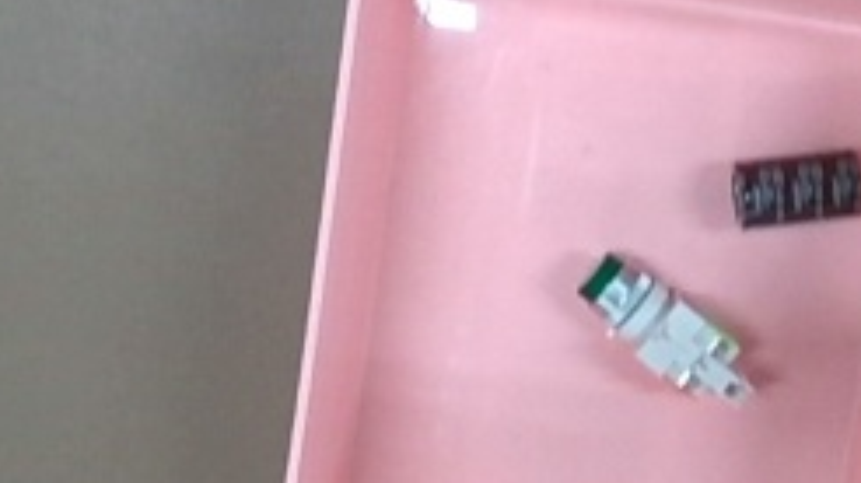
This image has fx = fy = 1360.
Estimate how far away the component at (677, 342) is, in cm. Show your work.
True size ≈ 8.5 cm
Edge pixels: (593, 276), (747, 397)
Apparent size = √((747 − 593)² + (397 − 276)²) = 196 px
Depth = focal length × true size / apparent size = 1360 × 8.5 / 196 = 59.0 cm
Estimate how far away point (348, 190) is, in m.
0.512
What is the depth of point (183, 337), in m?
0.604
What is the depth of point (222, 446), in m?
0.610
